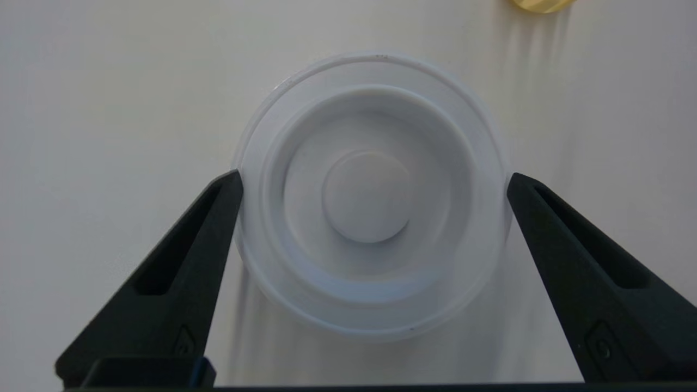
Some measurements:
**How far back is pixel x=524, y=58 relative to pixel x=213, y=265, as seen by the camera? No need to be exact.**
roughly 8 centimetres

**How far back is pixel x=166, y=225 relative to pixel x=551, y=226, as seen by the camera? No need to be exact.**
roughly 9 centimetres

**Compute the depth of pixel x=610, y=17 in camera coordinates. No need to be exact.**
roughly 18 centimetres

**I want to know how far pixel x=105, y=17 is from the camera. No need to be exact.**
roughly 18 centimetres

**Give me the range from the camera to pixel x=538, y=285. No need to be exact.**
roughly 19 centimetres

